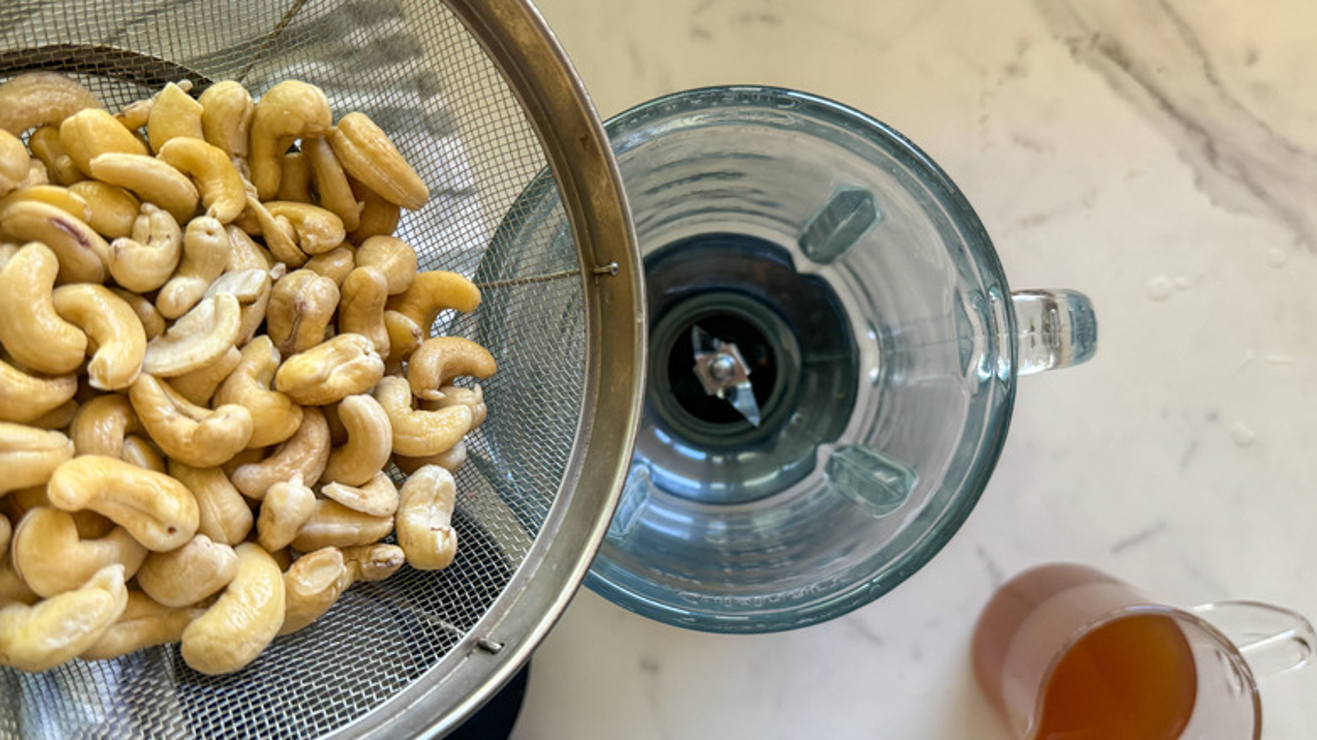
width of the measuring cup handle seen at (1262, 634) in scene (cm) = 1.8
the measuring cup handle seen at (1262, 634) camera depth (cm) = 34.1
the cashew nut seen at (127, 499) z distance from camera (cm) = 24.4
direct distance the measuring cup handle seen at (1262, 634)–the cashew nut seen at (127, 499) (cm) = 29.2
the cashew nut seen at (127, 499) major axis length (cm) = 3.0
